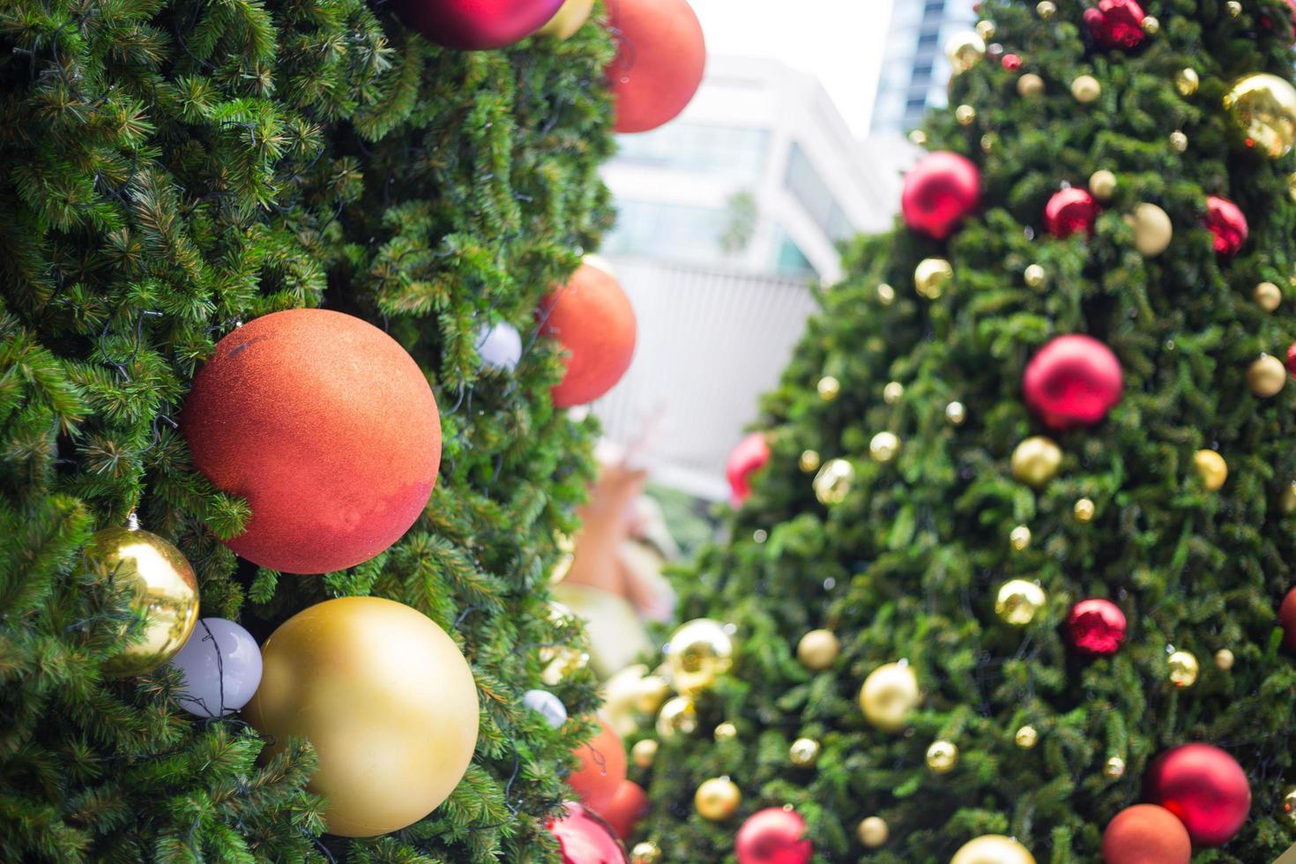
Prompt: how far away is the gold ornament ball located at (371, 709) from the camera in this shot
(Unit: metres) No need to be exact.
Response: 1.12 metres

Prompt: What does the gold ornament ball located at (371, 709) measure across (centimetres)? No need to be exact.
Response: 18 centimetres

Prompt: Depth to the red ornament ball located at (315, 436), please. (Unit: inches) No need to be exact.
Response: 43 inches

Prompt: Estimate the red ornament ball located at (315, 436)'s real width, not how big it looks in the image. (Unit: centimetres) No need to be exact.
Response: 20 centimetres

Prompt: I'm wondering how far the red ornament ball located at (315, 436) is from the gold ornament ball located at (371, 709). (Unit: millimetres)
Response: 216 millimetres

